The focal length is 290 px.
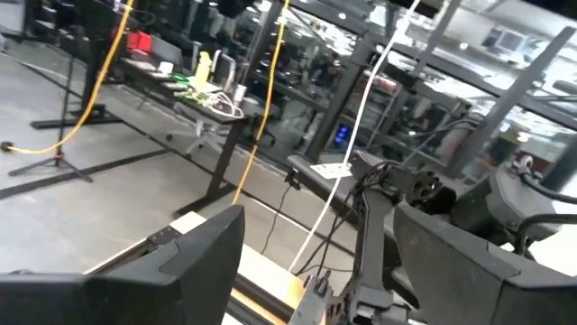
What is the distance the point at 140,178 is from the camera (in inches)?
84.15

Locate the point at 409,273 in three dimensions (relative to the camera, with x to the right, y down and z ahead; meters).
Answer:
(0.038, 0.035, 0.094)

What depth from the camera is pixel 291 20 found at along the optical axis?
3209 millimetres

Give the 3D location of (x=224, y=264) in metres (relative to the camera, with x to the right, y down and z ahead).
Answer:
(-0.019, 0.028, 0.082)

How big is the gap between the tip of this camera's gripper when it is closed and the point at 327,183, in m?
0.72

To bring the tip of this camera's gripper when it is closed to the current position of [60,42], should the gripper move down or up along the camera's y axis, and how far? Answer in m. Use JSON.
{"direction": "up", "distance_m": 0.812}

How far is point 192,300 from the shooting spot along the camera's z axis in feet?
0.21

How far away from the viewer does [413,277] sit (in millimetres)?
92

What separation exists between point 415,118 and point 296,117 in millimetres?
1282

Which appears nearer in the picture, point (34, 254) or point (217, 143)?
point (34, 254)

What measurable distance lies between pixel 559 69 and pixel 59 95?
4804 mm

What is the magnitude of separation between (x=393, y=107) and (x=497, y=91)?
1.10m

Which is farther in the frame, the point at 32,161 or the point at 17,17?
the point at 17,17

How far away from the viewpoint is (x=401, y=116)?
296.0cm

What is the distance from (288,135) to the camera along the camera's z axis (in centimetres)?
345.6

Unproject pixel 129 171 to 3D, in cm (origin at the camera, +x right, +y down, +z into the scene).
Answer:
(-120.2, 4.4, 215.6)

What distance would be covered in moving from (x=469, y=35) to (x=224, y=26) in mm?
2559

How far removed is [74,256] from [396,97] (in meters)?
2.83

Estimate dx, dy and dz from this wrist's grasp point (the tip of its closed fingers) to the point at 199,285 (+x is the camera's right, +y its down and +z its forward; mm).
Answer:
(-31, 9, -42)

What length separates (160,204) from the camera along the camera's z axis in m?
1.98

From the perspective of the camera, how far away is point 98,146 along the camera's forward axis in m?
2.26

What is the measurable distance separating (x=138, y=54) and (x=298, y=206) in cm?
180.3

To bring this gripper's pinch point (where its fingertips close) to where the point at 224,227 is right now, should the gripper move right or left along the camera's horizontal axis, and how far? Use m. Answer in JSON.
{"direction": "left", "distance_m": 0.029}

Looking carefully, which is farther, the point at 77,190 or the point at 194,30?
the point at 194,30

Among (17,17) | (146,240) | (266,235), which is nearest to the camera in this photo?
(146,240)

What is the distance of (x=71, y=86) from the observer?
287.0 cm

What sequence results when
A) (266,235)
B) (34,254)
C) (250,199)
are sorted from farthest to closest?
(250,199) > (266,235) > (34,254)
